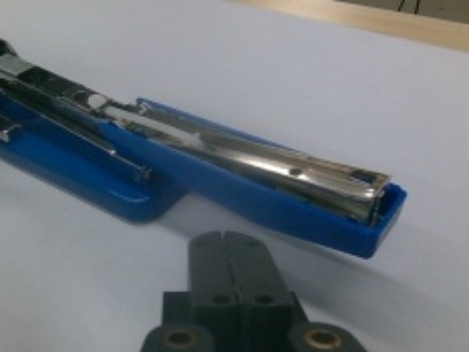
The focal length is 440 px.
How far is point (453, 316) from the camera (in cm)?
13.9
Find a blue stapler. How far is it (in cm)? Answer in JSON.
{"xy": [129, 155], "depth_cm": 17.5}
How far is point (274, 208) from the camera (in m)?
0.14
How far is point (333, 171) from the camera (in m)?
0.13
